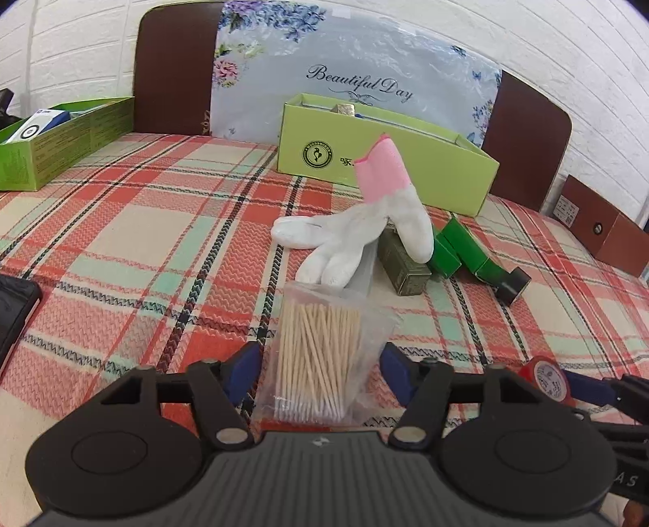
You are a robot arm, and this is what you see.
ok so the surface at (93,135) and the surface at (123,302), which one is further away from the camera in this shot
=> The surface at (93,135) is the farther one.
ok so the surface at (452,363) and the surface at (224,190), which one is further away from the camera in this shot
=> The surface at (224,190) is the farther one.
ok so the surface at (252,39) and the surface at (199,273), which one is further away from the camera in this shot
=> The surface at (252,39) is the farther one.
